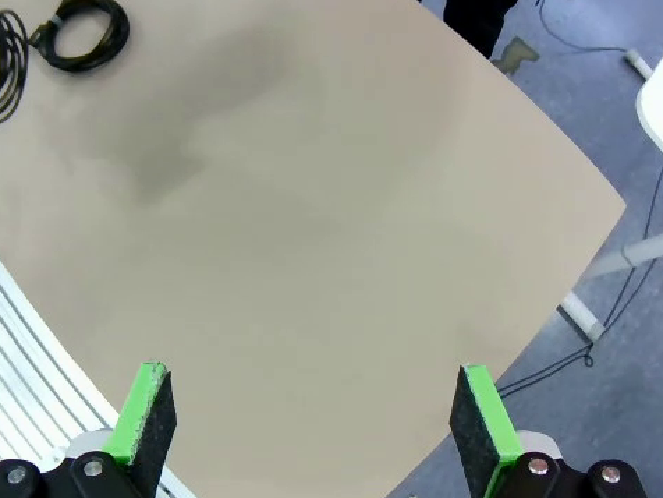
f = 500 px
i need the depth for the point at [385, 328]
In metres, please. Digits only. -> 0.520
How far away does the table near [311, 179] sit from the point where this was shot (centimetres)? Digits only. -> 54.3
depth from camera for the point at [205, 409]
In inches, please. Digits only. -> 19.3
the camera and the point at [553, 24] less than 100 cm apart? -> Nope
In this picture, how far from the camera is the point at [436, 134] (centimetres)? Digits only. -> 56.4
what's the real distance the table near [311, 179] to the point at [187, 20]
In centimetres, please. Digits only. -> 26.6
